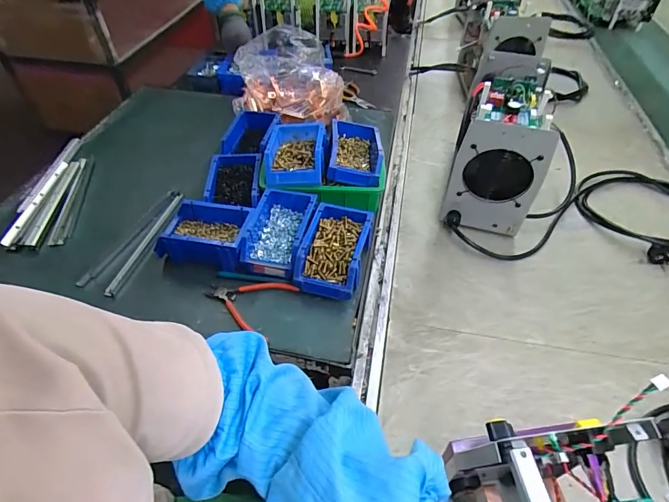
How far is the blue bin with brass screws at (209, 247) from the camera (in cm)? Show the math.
Edges: (157, 239), (238, 254)
Physical span ≈ 14.8 cm
Span in pixels = √((238 - 157)² + (254 - 239)²) = 82 px
Focal length ≈ 390 px
Distance from the camera = focal length · physical span / span in pixels = 390 · 14.8 / 82 = 70.4 cm
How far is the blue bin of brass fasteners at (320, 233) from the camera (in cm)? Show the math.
Edges: (343, 206), (320, 296)
Physical span ≈ 16.4 cm
Span in pixels = √((343 - 320)² + (296 - 206)²) = 93 px
Distance from the camera = focal length · physical span / span in pixels = 390 · 16.4 / 93 = 68.8 cm
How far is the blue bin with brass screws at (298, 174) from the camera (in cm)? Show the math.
Edges: (295, 124), (295, 186)
Physical span ≈ 12.6 cm
Span in pixels = 186 - 124 = 62 px
Distance from the camera = focal length · physical span / span in pixels = 390 · 12.6 / 62 = 79.3 cm
